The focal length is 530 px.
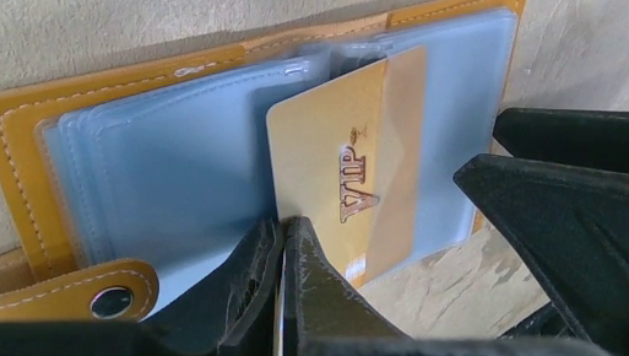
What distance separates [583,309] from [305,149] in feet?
0.316

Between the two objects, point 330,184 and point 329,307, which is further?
point 330,184

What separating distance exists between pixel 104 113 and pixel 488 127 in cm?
13.2

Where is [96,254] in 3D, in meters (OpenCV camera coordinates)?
(-0.054, 0.019, 0.131)

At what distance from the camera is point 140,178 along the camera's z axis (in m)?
0.127

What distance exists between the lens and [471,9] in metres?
0.161

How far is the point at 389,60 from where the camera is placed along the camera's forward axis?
146 mm

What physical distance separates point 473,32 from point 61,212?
12.6 centimetres

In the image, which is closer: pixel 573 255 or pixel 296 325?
pixel 296 325

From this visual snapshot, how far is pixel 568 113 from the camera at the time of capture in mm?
179

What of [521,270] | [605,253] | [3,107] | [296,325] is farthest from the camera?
[521,270]

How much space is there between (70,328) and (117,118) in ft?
0.299

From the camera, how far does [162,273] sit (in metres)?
0.144

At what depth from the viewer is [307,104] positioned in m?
0.136

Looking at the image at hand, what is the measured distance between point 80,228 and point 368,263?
3.83 inches

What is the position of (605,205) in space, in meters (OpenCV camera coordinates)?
(0.079, 0.007, 0.143)

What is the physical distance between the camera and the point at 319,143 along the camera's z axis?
14.5 centimetres

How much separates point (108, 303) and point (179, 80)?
5.8cm

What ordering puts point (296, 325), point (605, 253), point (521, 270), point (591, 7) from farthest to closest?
point (521, 270)
point (591, 7)
point (605, 253)
point (296, 325)

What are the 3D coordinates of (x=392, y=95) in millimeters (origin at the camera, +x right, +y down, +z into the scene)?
(23, -24, 153)

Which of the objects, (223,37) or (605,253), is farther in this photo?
(605,253)

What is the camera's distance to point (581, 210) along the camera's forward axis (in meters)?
0.148

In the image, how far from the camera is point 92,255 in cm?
13.1
